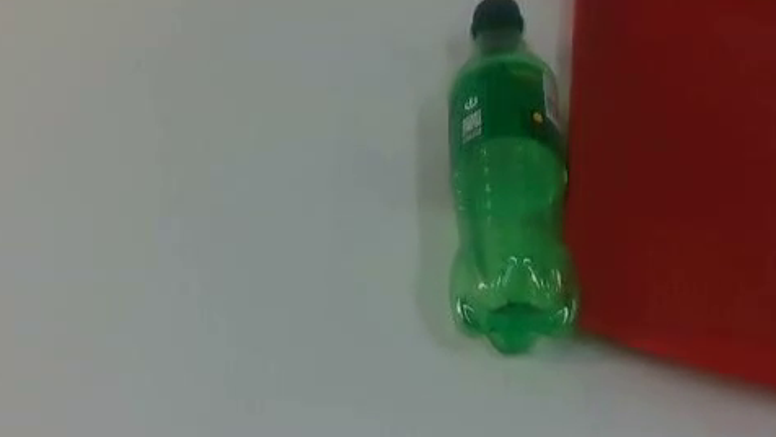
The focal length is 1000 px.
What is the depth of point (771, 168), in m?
0.576
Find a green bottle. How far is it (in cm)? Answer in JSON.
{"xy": [512, 282], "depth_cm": 47.0}
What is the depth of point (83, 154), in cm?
58.0
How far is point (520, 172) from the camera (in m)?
0.504
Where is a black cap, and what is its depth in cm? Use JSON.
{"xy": [498, 10], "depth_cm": 60.6}
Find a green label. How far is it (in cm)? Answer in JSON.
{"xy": [506, 98], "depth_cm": 52.7}
